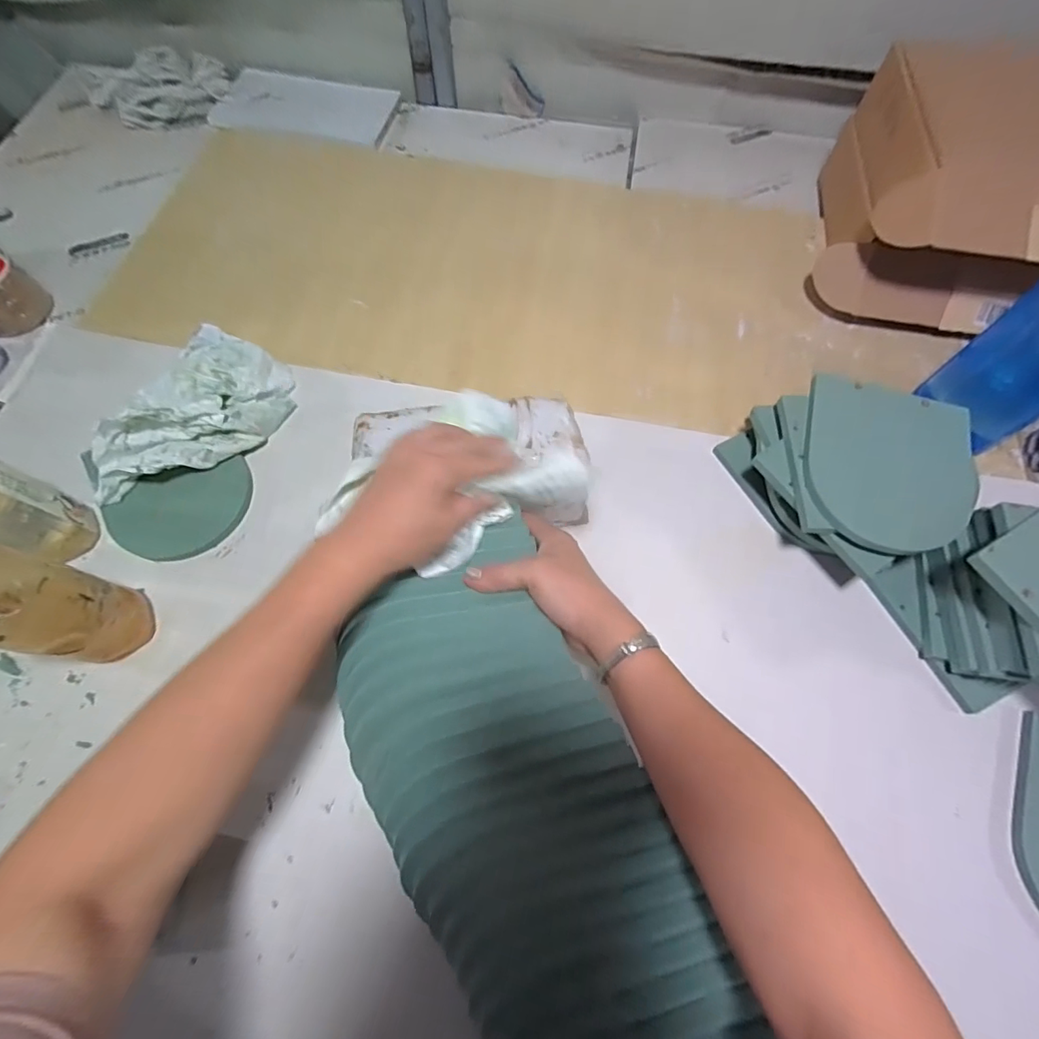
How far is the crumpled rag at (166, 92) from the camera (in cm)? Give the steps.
Opposite edges: (87, 99), (233, 76)
Actual span ≈ 24.5 cm
Span in pixels = √((233 − 87)² + (99 − 76)²) = 148 px
Focal length ≈ 500 px
Distance from the camera = focal length × actual span / span in pixels = 500 × 24.5 / 148 = 82.8 cm
